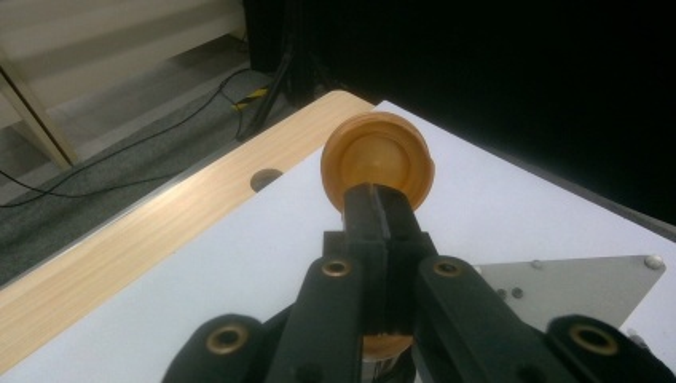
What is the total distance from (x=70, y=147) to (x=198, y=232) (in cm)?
128.2

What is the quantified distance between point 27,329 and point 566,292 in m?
0.451

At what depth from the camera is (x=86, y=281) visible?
371mm

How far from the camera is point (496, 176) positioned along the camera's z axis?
0.489 meters

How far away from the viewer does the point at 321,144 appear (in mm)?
541

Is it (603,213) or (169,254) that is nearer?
(169,254)

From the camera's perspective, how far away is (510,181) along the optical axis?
48.4cm

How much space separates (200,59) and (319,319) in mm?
2131

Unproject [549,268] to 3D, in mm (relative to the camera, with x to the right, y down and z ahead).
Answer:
(92, 34, 151)

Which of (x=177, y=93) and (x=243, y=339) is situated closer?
(x=243, y=339)

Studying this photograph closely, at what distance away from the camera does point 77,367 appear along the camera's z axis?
0.299 m

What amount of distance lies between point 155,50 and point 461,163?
140.7 cm

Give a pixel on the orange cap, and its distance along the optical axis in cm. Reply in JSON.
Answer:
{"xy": [378, 158], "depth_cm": 15.6}

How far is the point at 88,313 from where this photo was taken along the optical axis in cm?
32.8

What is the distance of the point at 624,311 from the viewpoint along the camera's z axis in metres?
0.120

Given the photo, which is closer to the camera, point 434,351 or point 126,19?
point 434,351

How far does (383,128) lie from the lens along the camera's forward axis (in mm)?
149

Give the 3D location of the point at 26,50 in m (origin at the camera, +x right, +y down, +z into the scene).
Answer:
(-0.969, -0.439, 1.069)
